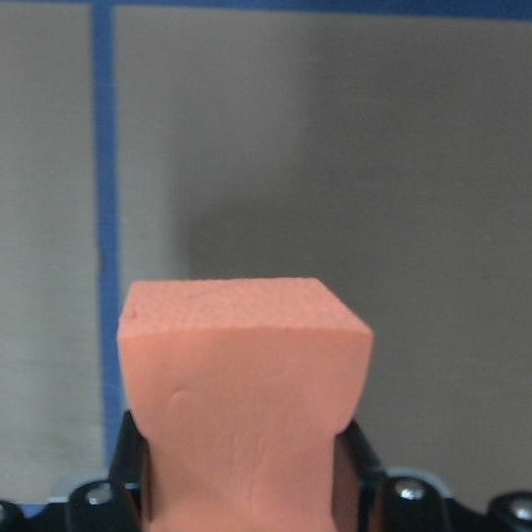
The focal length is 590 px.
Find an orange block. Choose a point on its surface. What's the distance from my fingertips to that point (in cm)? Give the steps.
Where the fingertips would meet: pixel (238, 440), depth ≈ 15.9 cm
Orange block: pixel (243, 369), depth ≈ 13.7 cm
Forward = object depth − fingertip depth = 13.7 − 15.9 = -2.2 cm
Right of the fingertips ≈ -0.1 cm
Down from the fingertips ≈ -2.2 cm
Total distance = √(forward² + right² + down²) = √((-2.2)² + (-0.1)² + (-2.2)²) = 3.1 cm
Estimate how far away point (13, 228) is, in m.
0.272
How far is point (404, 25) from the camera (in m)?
0.246
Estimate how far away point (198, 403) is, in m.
0.138
